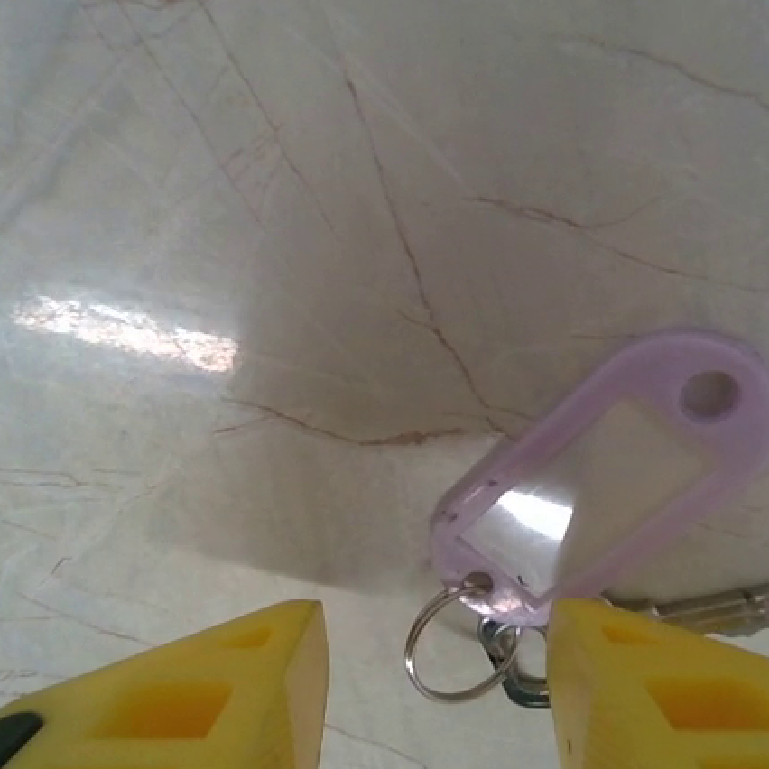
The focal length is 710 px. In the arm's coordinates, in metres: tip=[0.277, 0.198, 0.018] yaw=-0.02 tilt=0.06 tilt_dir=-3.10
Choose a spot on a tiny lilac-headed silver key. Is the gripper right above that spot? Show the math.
Tiny lilac-headed silver key: at (739, 611)
Going straight down, the gripper lands at: (437, 593)
Gap right in the image ≈ 0.042 m
Gap up in the image ≈ -0.001 m
Image right, in the arm's axes = (cos(yaw), sin(yaw)) = (cos(-0.02), sin(-0.02)) = (1.000, -0.020)
Image up, in the arm's axes = (-sin(yaw), cos(yaw)) = (0.020, 1.000)
Move = gap right × image right + gap up × image up = 0.042 × (1.000, -0.020) + (-0.001) × (0.020, 1.000) = (0.042, -0.002) m
Goal = tip + move = (0.277, 0.198) + (0.042, -0.002) = (0.319, 0.196) m
Length of the move = √(0.042² + (-0.002)²) = 0.042 m
Lined up (within 0.02 m)? 0.042 ≥ 0.02, so no
